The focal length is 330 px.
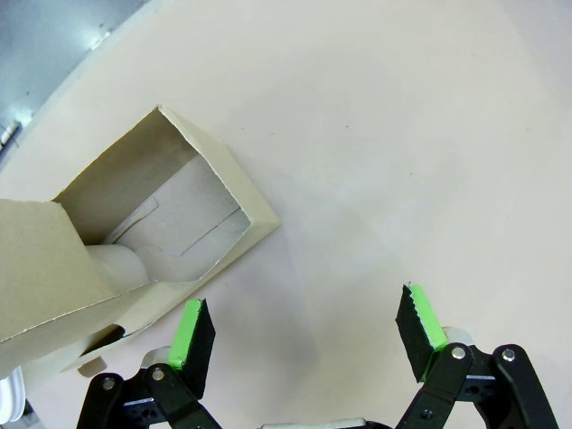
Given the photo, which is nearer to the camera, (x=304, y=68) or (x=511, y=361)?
(x=511, y=361)

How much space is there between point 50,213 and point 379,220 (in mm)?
218

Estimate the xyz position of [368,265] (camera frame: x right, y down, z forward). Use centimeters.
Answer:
(6.0, 3.7, 23.2)

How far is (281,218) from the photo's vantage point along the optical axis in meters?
0.24

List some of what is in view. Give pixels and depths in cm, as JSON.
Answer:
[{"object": "carrier", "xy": [134, 233], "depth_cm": 25.9}]

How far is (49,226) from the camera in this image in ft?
0.48

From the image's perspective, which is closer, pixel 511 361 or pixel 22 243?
pixel 511 361

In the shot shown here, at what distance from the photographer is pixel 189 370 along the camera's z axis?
96 mm

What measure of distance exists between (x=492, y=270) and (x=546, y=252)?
2.28 inches

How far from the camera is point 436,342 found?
0.315 ft

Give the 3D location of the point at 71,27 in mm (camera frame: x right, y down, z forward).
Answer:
(-1232, -1084, 1376)

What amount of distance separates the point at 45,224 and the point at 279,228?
0.524 feet

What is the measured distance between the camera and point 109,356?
25.6 cm

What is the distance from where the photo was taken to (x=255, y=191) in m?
0.23

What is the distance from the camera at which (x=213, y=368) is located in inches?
9.55

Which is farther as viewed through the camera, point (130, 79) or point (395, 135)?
point (130, 79)

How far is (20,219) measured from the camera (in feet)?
0.41

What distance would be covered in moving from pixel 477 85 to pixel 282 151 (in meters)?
0.17
